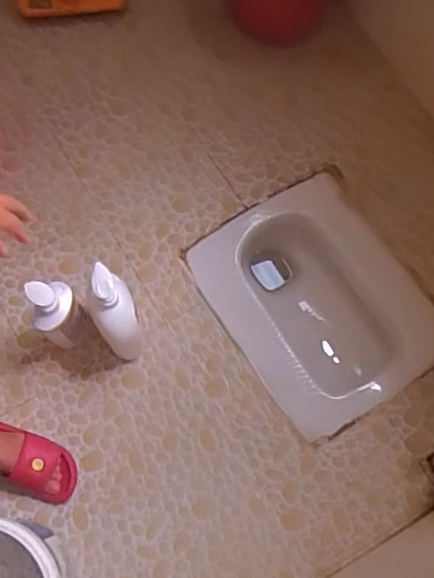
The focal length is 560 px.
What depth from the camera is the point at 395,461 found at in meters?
1.14

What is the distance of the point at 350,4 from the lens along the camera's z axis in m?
1.27

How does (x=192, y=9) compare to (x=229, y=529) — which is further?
(x=192, y=9)

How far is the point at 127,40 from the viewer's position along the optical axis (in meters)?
1.37

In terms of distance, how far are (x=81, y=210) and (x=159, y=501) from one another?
0.64 metres

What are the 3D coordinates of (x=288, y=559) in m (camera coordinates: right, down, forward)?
(0.134, 0.515, 1.078)

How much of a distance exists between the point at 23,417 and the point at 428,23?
1.17 m

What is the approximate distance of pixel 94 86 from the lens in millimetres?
1322

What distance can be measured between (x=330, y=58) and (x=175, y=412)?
876mm

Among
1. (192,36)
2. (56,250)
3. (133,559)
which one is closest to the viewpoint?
(133,559)

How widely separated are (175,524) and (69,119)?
3.020ft

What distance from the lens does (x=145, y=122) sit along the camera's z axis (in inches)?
51.53

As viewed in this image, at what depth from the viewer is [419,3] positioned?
1207 millimetres

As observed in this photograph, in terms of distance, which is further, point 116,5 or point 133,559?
point 116,5

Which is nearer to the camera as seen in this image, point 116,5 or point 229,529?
point 229,529

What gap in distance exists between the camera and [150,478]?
1108 mm

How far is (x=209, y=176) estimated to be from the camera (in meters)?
1.29

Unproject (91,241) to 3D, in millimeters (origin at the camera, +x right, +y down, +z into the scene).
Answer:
(-282, -106, 1242)

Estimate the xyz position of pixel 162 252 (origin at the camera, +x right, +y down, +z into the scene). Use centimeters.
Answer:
(-12.1, -8.0, 124.2)

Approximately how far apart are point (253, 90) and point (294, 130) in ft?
0.46

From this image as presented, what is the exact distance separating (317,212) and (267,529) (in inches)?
26.84

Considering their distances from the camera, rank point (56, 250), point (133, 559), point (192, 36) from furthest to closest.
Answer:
point (192, 36)
point (56, 250)
point (133, 559)

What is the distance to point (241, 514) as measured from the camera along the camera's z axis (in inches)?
43.28
